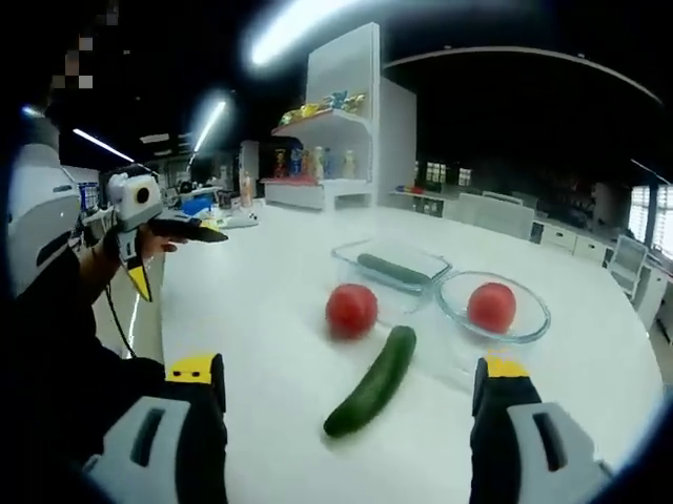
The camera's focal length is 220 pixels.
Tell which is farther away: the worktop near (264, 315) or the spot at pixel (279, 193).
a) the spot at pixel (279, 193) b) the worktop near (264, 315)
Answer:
a
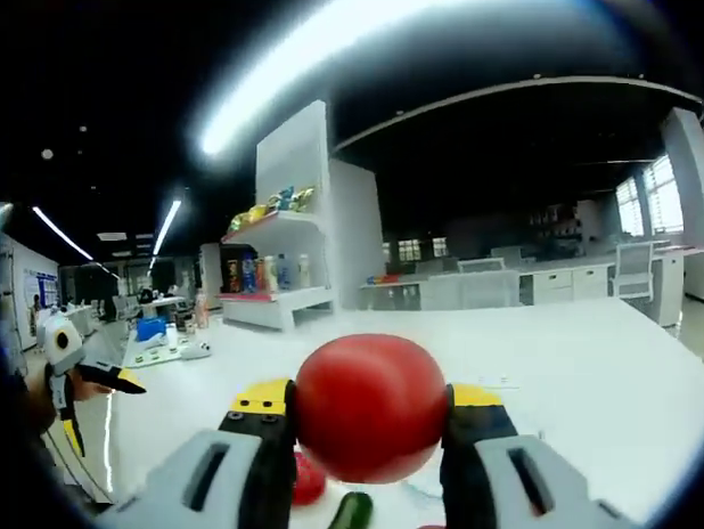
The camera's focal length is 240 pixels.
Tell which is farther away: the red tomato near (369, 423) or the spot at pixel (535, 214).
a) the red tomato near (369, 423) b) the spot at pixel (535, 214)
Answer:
b
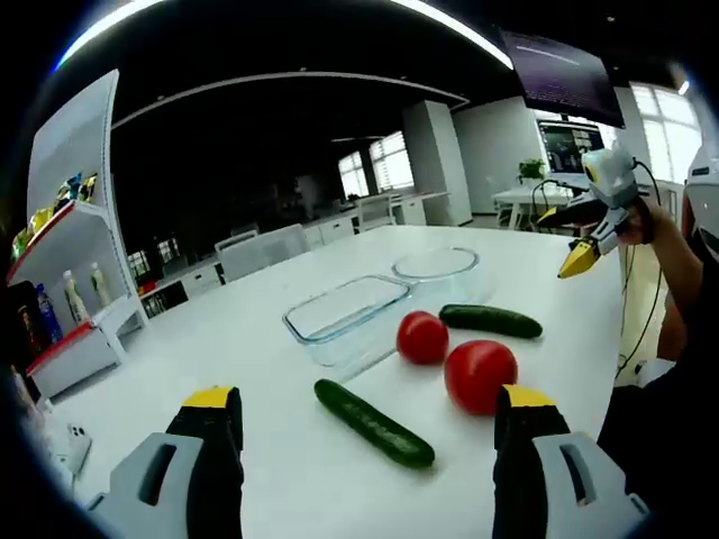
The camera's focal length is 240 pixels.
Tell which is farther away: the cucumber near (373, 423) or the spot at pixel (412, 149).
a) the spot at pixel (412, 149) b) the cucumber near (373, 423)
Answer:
a
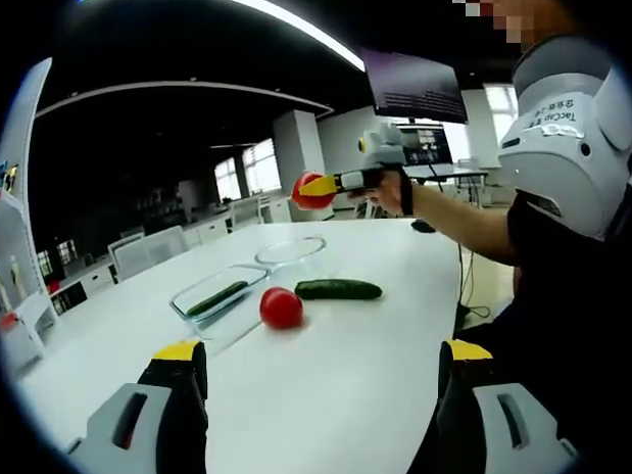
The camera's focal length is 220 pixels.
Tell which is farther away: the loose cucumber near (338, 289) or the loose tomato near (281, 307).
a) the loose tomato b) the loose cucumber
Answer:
b
